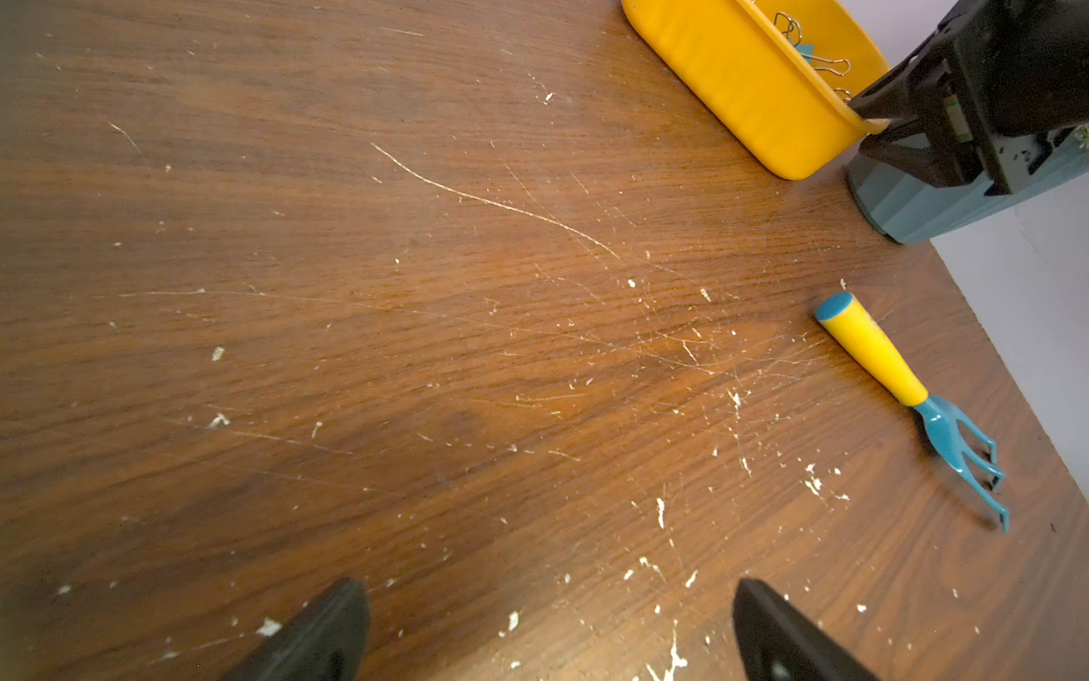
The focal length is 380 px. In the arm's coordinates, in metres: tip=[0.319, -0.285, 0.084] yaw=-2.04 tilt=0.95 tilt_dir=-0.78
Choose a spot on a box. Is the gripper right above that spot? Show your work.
Box: pixel (742, 88)
Where the gripper would land: (482, 571)
Gap right in the picture: about 0.183 m
Gap up in the picture: about 0.323 m
Picture right, in the arm's axes = (cos(yaw), sin(yaw)) = (cos(-2.04), sin(-2.04)) = (-0.452, -0.892)
Picture up, in the arm's axes = (-sin(yaw), cos(yaw)) = (0.892, -0.452)
Move = gap right * picture right + gap up * picture up = 0.183 * (-0.452, -0.892) + 0.323 * (0.892, -0.452) = (0.205, -0.309) m
New position = tip + move = (0.319, -0.285) + (0.205, -0.309) = (0.524, -0.594) m
Length of the move = sqrt(0.205^2 + (-0.309)^2) = 0.371 m
Lined up (within 0.02 m)? 0.371 >= 0.02, so no
